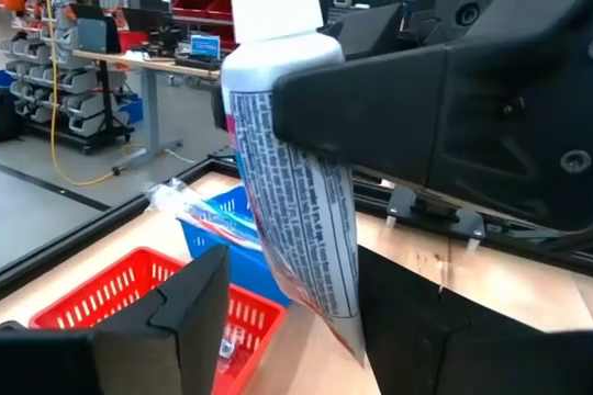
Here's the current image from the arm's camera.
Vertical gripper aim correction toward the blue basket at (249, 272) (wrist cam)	down
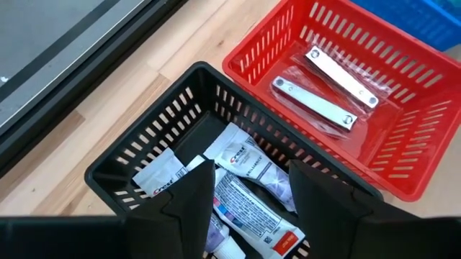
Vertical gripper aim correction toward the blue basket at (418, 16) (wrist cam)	up
